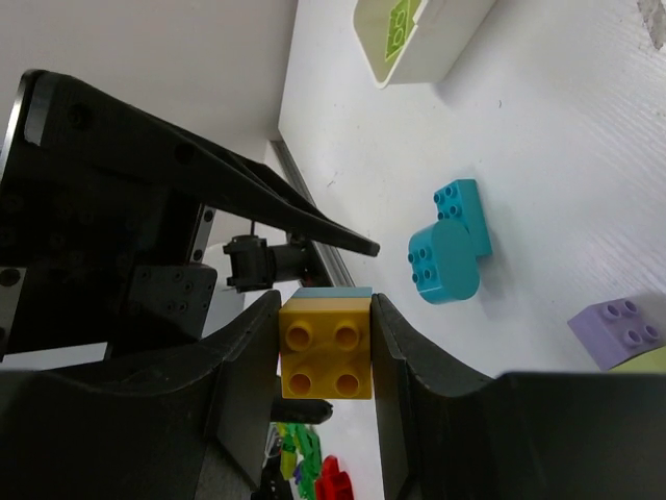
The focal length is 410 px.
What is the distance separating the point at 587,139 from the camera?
24.7 centimetres

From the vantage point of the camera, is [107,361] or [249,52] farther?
[249,52]

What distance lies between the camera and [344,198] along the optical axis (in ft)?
1.835

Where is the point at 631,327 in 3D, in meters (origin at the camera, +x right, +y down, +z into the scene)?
(0.156, 0.044, 0.219)

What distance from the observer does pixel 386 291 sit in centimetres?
48.1

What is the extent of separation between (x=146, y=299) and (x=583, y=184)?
25.4 cm

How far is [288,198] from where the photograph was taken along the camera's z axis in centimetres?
18.6

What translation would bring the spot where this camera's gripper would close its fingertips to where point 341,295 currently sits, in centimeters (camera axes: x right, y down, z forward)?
(0.6, -0.1, 0.1)

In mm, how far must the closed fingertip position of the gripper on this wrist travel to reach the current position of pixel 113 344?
92

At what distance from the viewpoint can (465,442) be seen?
0.040 metres

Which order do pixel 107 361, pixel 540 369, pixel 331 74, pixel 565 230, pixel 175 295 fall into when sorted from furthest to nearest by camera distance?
pixel 331 74 > pixel 540 369 > pixel 565 230 > pixel 175 295 > pixel 107 361

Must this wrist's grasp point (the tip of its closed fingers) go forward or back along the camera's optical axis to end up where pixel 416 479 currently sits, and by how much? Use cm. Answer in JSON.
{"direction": "back", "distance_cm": 8.6}

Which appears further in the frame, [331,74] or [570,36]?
[331,74]

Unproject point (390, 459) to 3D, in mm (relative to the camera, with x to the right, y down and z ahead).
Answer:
(9, 37, 71)

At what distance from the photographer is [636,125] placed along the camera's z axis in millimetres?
222

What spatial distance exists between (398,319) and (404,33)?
0.952 ft

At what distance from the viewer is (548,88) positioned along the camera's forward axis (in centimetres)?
26.7

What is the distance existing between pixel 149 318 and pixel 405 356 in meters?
0.135

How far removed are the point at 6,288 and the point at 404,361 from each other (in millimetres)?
129

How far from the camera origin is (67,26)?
583mm

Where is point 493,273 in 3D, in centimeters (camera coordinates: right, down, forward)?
(12.2, 2.1, 32.7)

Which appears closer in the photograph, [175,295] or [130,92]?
[175,295]

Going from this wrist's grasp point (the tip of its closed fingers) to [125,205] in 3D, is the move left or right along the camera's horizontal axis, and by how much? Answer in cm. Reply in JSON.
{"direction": "left", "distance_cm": 7.6}

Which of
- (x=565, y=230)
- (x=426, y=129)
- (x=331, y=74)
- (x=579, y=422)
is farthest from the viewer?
(x=331, y=74)

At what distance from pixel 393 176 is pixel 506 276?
180 millimetres

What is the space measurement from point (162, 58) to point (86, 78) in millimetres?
122

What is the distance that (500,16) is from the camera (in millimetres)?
298
